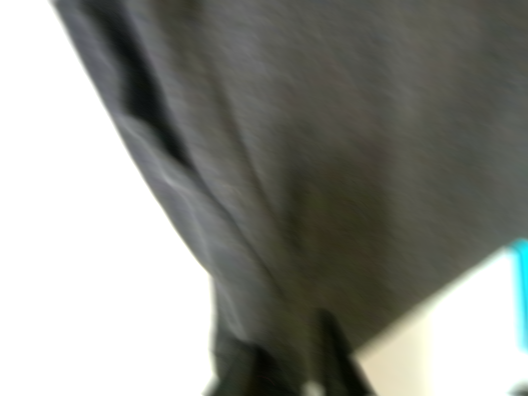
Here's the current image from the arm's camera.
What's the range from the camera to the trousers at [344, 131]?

Approximately 112 millimetres.

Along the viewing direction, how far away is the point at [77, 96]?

Approximately 105 millimetres.

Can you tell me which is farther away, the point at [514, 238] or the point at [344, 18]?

The point at [514, 238].

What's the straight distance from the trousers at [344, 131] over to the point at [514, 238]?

Approximately 158 millimetres.

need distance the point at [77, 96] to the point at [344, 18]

Approximately 117 millimetres.

